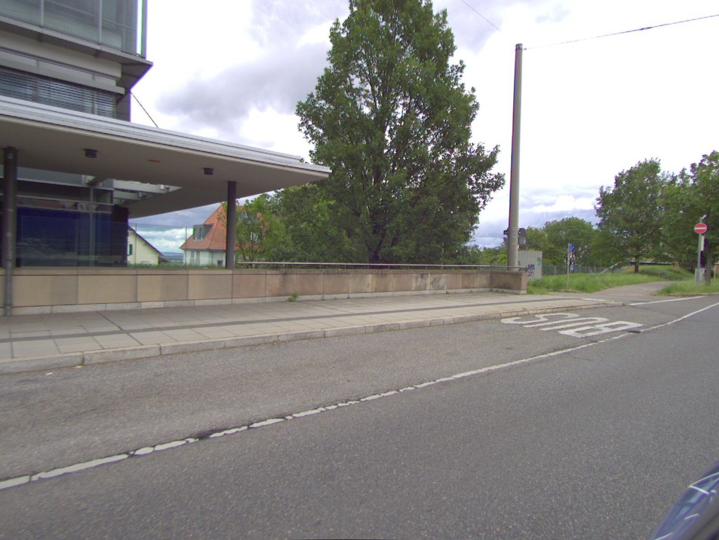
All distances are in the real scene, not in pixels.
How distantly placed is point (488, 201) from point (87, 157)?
16.8 meters

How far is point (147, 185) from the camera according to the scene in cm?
1432

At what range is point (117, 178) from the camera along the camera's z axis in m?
11.9

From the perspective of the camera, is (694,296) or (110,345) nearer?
(110,345)

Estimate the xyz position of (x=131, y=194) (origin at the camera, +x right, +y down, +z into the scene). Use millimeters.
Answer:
(-8576, -2718, 16461)

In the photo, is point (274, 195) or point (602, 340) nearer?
point (602, 340)

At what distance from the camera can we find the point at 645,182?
50677 mm

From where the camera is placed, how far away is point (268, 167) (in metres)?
9.93

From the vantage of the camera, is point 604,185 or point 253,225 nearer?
point 253,225

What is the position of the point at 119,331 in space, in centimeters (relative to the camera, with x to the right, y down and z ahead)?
(-398, 98, 727)

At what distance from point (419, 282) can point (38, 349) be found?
12.5 m

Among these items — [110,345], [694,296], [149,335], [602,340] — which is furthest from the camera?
[694,296]

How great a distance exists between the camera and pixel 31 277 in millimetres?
8815

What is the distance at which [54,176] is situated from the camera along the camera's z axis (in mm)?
12237

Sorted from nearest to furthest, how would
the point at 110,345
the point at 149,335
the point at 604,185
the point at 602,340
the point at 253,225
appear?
the point at 110,345
the point at 149,335
the point at 602,340
the point at 253,225
the point at 604,185

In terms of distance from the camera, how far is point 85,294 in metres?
9.44

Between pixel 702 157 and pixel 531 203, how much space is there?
19.1m

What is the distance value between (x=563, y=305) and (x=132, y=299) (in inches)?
487

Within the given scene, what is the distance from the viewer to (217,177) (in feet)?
36.9

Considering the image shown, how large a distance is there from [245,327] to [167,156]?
3861 mm

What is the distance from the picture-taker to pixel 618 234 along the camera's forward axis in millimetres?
52233

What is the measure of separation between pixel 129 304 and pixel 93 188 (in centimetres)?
565

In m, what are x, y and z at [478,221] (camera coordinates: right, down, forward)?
(14.05, -5.48, 53.16)
